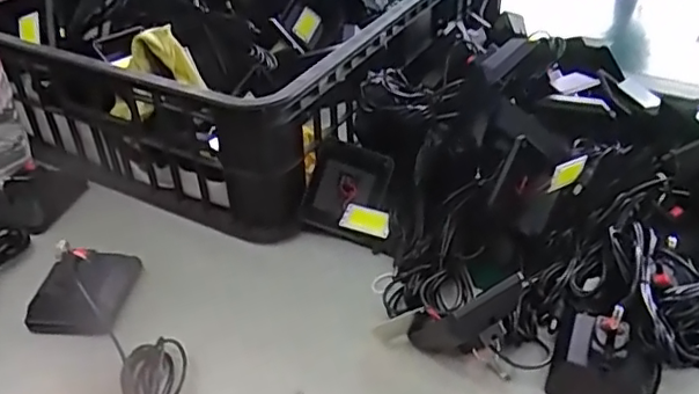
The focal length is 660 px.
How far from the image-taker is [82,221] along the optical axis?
24.05 inches

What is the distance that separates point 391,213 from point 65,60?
0.310 m

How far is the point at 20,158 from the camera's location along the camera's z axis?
2.097 ft

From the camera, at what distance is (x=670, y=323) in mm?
439

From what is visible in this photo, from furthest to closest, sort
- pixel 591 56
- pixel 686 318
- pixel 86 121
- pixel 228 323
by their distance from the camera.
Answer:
1. pixel 591 56
2. pixel 86 121
3. pixel 228 323
4. pixel 686 318

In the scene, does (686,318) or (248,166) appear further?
(248,166)

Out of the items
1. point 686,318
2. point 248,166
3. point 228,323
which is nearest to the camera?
point 686,318

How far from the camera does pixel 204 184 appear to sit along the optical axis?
580 millimetres

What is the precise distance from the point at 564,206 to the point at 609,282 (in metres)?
0.088

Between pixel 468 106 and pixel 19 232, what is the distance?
41.5 cm

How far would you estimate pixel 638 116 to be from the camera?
0.648 m

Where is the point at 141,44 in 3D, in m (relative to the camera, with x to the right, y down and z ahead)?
(-0.195, -0.143, 0.618)

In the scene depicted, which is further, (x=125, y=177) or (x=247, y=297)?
(x=125, y=177)

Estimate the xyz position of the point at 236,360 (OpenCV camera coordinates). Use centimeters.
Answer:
(-8.2, 11.8, 47.6)

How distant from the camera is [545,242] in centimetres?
53.7

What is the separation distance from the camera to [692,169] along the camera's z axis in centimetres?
56.6

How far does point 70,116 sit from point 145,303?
0.210 meters

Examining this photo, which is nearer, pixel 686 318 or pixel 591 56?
pixel 686 318

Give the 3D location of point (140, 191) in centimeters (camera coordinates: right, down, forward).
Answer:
(-20.0, -0.5, 62.9)

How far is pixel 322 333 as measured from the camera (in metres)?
0.484

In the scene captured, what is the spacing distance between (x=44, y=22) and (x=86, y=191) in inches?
7.80

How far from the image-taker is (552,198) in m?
0.555

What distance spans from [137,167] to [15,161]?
118 mm
